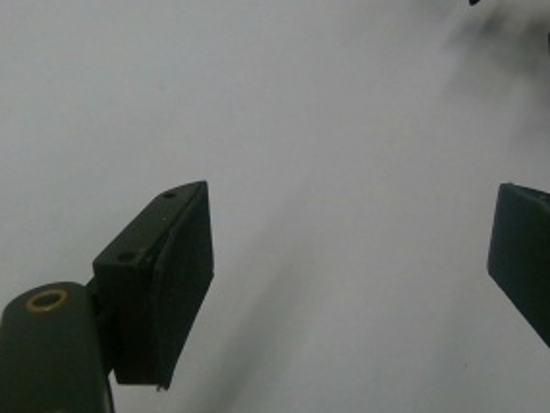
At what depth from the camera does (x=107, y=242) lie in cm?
16.6

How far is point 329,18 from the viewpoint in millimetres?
270

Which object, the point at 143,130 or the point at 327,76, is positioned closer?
the point at 143,130

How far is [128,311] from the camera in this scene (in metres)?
0.071

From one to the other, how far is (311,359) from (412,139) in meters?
0.130

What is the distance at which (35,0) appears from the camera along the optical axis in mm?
233

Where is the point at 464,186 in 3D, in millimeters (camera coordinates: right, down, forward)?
(98, -10, 209)

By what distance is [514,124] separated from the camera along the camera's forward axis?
24.3 centimetres

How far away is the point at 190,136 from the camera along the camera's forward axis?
199 mm

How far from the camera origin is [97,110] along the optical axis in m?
0.199

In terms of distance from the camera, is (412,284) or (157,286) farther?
(412,284)

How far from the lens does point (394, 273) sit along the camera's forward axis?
0.176 metres

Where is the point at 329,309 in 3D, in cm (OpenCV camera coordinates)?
(2.1, 4.1, 16.4)

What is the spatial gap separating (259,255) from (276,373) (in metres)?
0.046

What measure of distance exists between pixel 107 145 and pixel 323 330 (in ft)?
0.400

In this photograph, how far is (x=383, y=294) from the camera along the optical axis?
6.71 inches

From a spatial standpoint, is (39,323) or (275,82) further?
(275,82)

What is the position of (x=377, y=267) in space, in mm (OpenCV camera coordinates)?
(44, 26, 177)

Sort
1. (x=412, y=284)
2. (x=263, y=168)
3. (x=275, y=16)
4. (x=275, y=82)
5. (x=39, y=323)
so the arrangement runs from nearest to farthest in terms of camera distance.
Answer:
(x=39, y=323)
(x=412, y=284)
(x=263, y=168)
(x=275, y=82)
(x=275, y=16)

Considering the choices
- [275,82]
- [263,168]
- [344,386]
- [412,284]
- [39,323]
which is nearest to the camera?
[39,323]

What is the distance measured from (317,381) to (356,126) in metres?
0.130

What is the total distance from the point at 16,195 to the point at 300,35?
174mm

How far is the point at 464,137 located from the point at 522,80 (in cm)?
8.6
